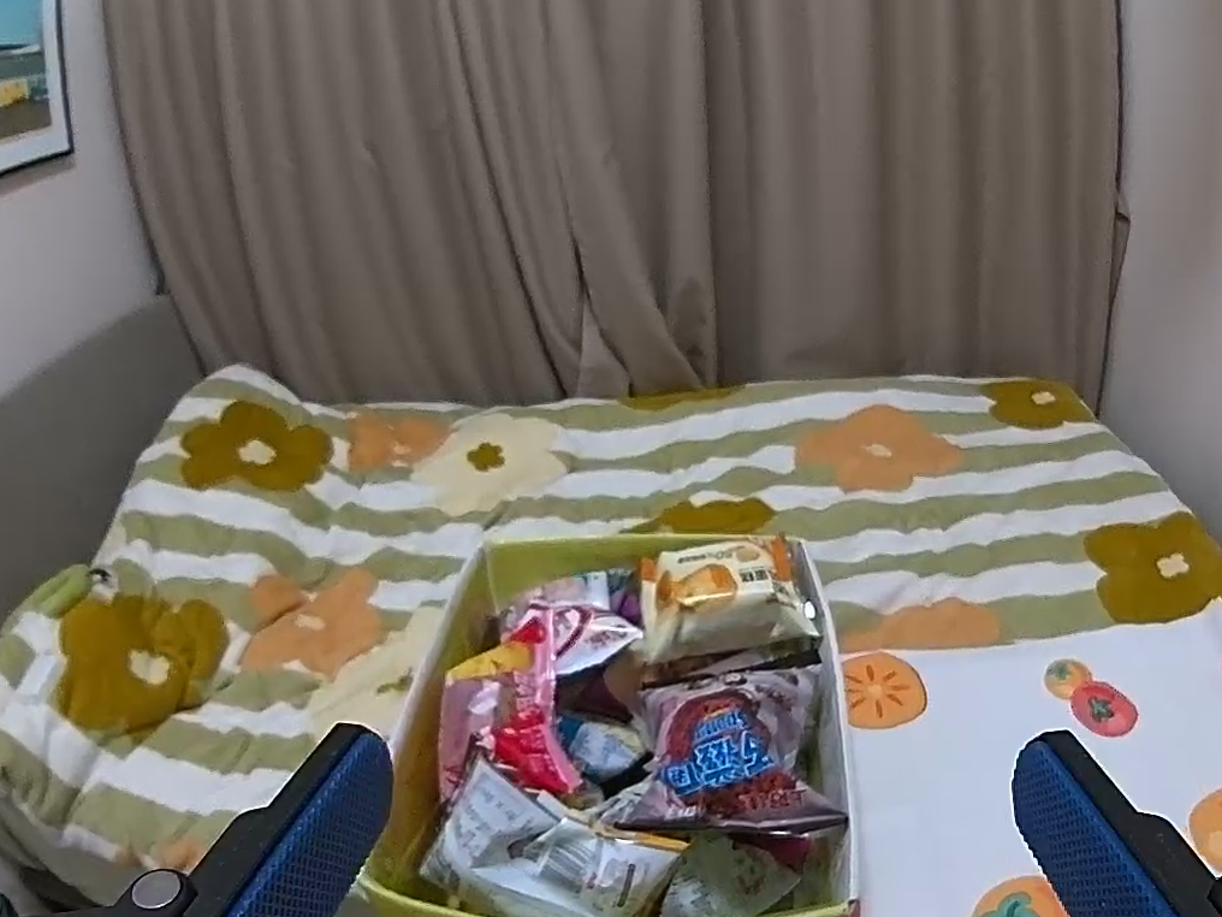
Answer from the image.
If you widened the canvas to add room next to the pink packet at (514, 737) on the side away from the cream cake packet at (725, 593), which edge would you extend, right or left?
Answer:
left
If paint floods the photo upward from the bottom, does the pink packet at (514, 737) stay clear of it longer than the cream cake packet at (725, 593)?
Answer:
no
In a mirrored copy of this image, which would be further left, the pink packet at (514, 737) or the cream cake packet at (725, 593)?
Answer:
the cream cake packet
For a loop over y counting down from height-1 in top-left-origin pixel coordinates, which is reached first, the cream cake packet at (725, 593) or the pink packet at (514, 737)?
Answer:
the pink packet
